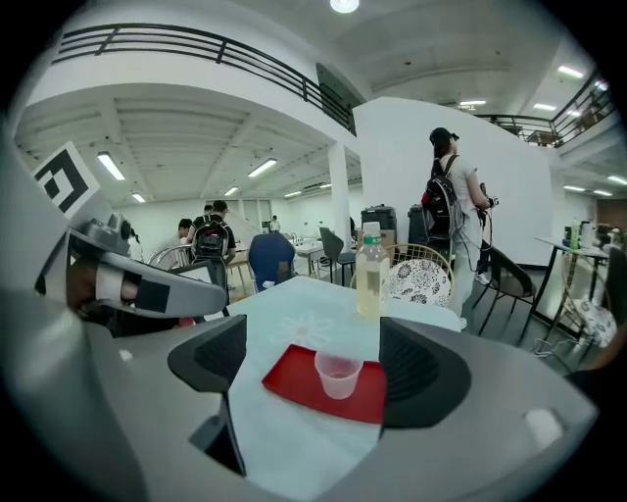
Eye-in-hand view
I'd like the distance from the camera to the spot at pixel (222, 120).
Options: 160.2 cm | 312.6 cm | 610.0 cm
160.2 cm
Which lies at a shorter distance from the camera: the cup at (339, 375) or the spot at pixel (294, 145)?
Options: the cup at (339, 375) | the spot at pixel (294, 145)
the cup at (339, 375)
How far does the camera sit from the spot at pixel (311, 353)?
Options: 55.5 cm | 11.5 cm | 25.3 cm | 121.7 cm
25.3 cm
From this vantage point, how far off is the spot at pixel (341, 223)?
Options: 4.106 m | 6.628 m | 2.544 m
2.544 m
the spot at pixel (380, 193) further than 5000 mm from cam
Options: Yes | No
No
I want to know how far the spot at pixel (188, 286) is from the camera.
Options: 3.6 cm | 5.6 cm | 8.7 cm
8.7 cm
